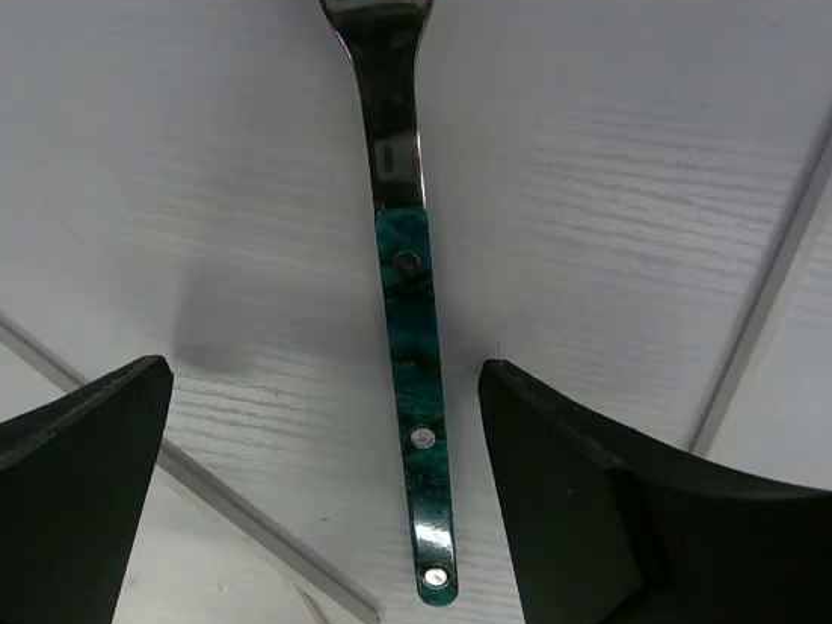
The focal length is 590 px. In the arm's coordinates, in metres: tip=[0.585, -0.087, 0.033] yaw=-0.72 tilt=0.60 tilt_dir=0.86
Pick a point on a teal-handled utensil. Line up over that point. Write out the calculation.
Teal-handled utensil: pixel (411, 369)
Where the gripper would land: (323, 364)
Error right in the picture ≈ 0.021 m
Error up in the picture ≈ 0.003 m
Picture right, in the arm's axes = (cos(yaw), sin(yaw)) = (cos(-0.72), sin(-0.72)) = (0.752, -0.659)
Picture up, in the arm's axes = (-sin(yaw), cos(yaw)) = (0.659, 0.752)
Move = error right × picture right + error up × picture up = 0.021 × (0.752, -0.659) + 0.003 × (0.659, 0.752) = (0.018, -0.012) m
Target = tip + move = (0.585, -0.087) + (0.018, -0.012) = (0.603, -0.099) m
Length of the move = √(0.018² + (-0.012)²) = 0.022 m
Already lined up (within 0.02 m)? 0.022 ≥ 0.02, so no
